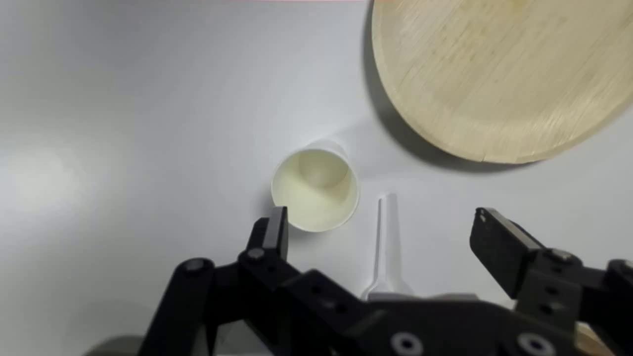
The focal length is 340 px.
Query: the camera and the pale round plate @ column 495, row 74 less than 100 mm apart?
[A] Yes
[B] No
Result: [B]
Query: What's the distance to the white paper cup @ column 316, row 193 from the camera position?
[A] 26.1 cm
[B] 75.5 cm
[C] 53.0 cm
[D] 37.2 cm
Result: [D]
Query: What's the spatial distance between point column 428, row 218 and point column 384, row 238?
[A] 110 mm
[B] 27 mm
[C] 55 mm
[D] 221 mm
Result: [C]
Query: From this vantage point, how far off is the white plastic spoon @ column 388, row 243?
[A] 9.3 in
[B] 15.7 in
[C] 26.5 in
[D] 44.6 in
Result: [B]
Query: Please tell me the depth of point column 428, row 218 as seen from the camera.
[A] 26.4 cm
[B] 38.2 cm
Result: [B]
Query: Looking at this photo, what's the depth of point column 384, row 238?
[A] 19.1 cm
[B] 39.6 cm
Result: [B]
